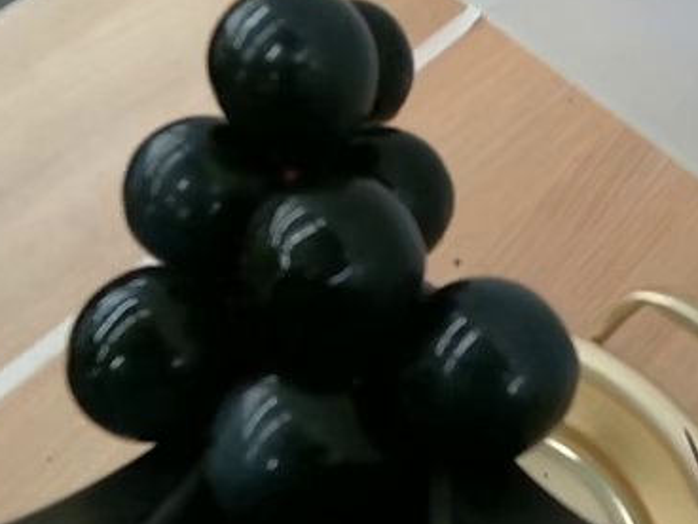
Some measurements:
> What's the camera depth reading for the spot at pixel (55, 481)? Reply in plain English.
I'd say 34.4 centimeters.
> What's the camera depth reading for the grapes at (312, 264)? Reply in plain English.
I'd say 8.6 centimeters.
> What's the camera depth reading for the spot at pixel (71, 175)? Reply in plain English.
I'd say 41.9 centimeters.
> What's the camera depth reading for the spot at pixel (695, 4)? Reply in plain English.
I'd say 27.4 centimeters.
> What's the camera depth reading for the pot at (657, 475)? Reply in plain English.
I'd say 23.0 centimeters.
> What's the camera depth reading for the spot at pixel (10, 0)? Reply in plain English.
I'd say 141.2 centimeters.
